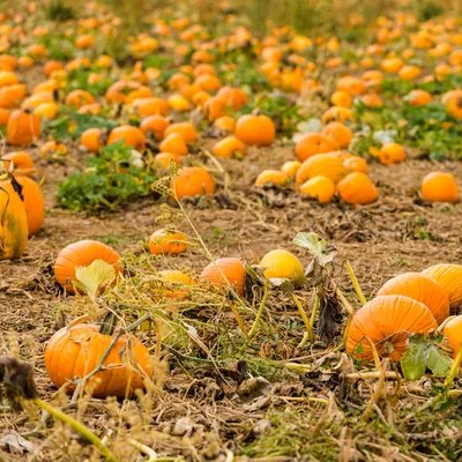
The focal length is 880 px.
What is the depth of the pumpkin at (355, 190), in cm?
591.8
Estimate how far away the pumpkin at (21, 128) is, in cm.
749.6
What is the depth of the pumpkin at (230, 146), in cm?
715.6
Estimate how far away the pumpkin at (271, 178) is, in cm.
620.3
